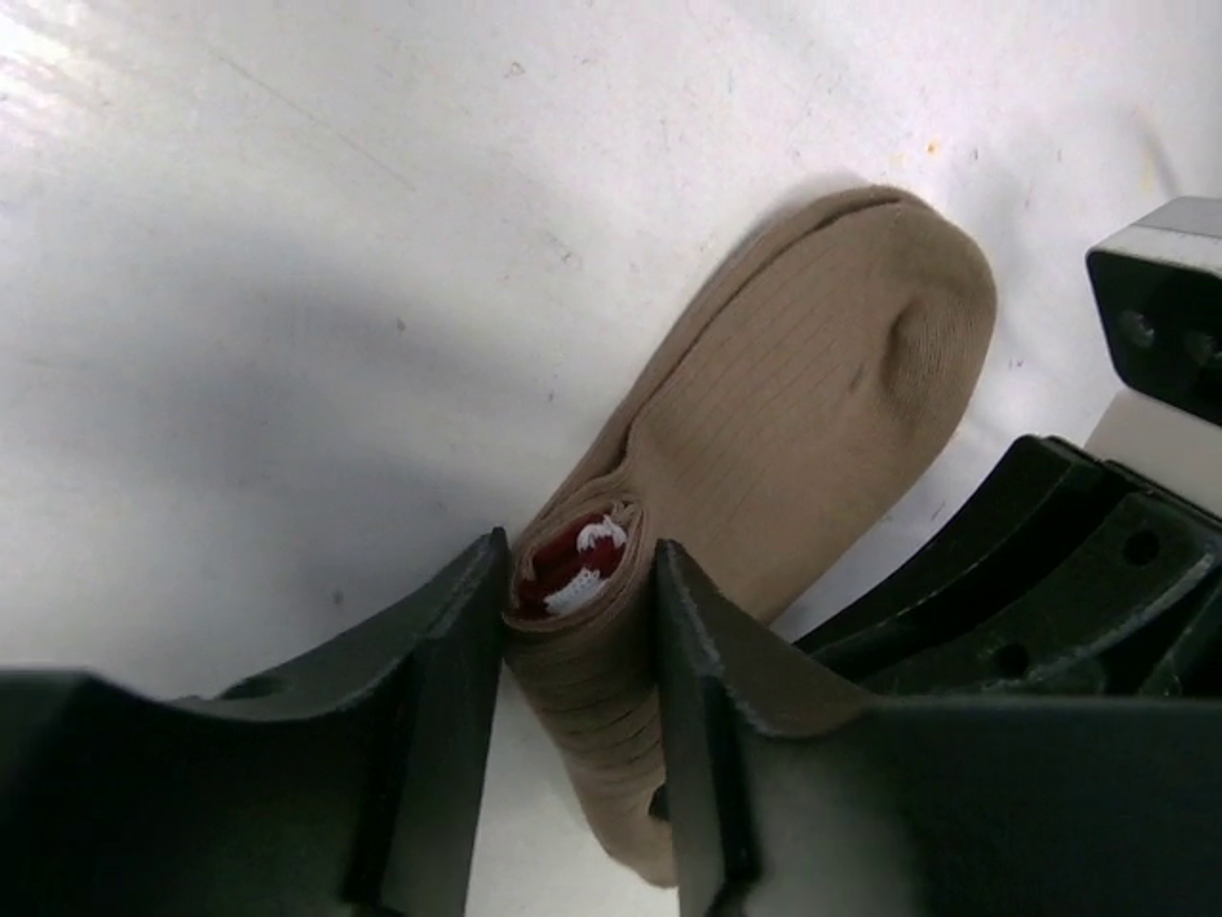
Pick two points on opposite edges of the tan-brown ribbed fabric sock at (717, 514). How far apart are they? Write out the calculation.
Real span ≈ 15.1 cm
Edge pixels: (565, 761), (914, 197)
Span in the image = √((914 − 565)² + (761 − 197)²) = 663 px
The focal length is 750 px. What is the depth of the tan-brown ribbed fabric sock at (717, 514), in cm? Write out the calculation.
Distance = focal length × real span / span in the image = 750 × 15.1 / 663 = 17.1 cm
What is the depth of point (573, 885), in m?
0.197
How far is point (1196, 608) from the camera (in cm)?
13.8
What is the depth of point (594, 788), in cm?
16.3
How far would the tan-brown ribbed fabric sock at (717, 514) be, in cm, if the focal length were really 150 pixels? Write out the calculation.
Distance = focal length × real span / span in the image = 150 × 15.1 / 663 = 3.4 cm
